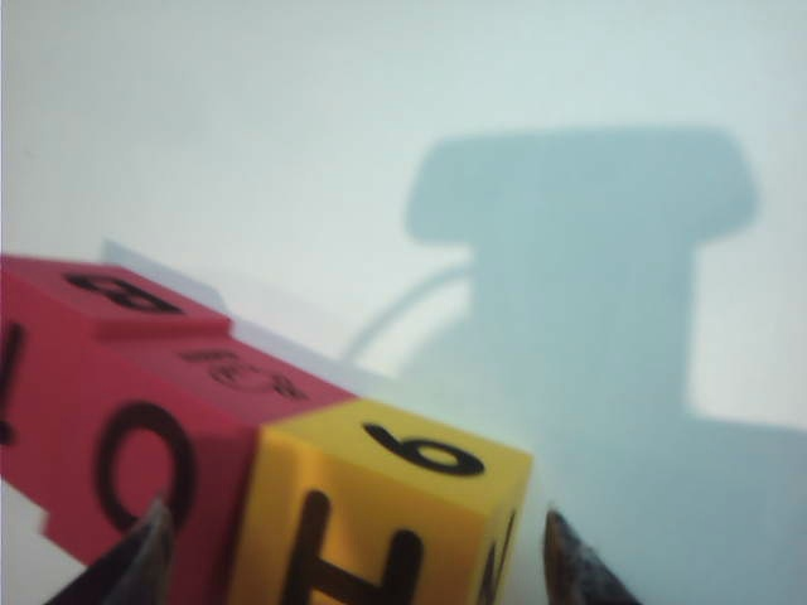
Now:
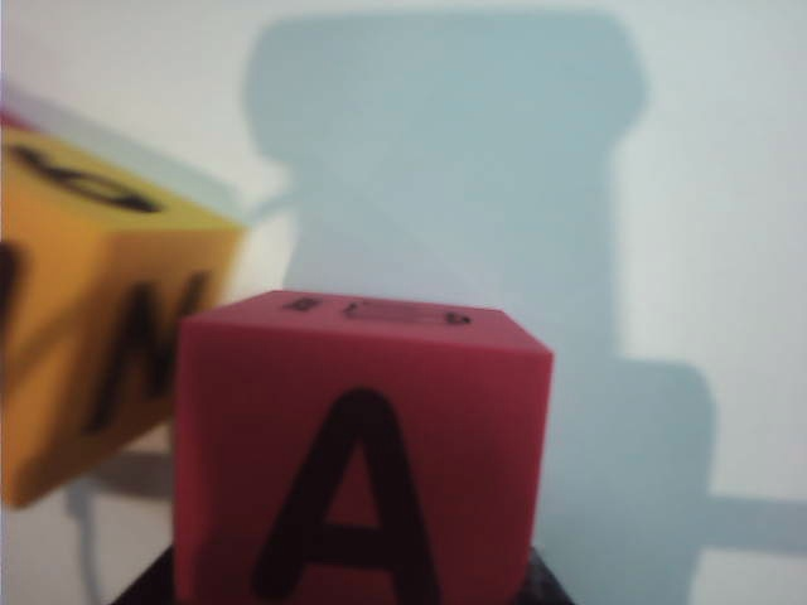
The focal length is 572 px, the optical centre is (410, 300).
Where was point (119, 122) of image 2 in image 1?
[406, 374]
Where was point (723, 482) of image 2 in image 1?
out of view
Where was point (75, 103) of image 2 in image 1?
[370, 364]
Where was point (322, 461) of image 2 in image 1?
out of view
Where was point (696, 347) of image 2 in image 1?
out of view
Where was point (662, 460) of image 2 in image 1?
out of view
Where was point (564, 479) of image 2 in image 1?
out of view
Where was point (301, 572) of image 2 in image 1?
out of view
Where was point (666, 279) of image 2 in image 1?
out of view
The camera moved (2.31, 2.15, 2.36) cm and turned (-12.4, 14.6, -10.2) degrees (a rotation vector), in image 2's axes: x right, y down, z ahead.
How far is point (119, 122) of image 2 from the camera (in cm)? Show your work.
Match in image 1: (406, 374)
Lens distortion: small
Without the rotation = (406, 374) rotated by (12.4, -14.6, 10.2) degrees = (255, 235)
Parallax in x = 255 - 119 = 136 px
Pixels from centre = 255 - 410 = -155 px
Depth = (focal length × move right - pixels from centre × move ahead) / parallax = (572 × 2.31 - (-155) × 2.36) / 136 = (1321.32 - (-365.8)) / 136 = 1687.12 / 136 = 12.4 cm
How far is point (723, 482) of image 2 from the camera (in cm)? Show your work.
Match in image 1: out of view, so can't triangulate
Depth ≈ 12.4 cm
